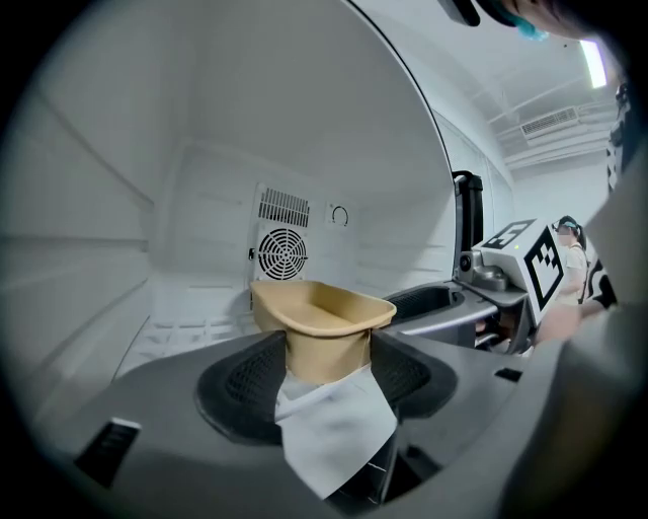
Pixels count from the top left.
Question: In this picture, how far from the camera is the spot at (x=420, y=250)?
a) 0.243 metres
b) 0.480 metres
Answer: a) 0.243 metres

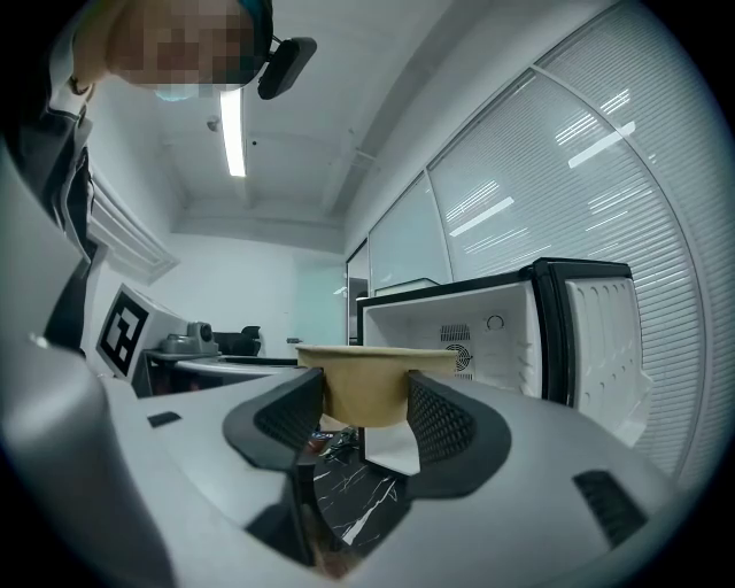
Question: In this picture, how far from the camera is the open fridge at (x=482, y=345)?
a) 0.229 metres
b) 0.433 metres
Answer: b) 0.433 metres

